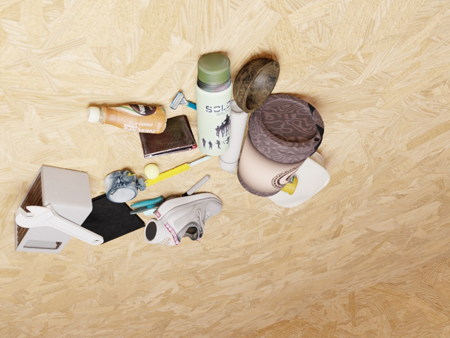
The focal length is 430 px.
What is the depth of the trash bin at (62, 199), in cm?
109.2
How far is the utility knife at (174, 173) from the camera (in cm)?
115.9
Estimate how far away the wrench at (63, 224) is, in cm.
104.2
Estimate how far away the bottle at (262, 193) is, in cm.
118.3
